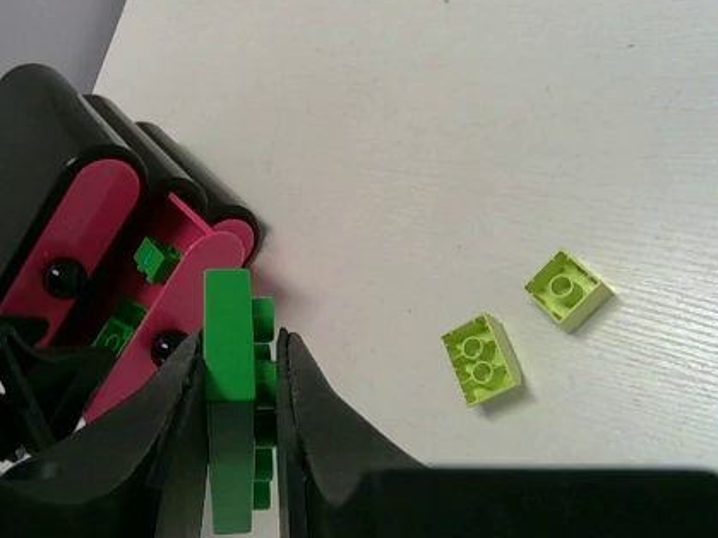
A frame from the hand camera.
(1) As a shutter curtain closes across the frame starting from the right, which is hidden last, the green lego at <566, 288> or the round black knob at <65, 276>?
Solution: The round black knob
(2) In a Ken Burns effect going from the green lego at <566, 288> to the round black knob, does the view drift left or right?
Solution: Left
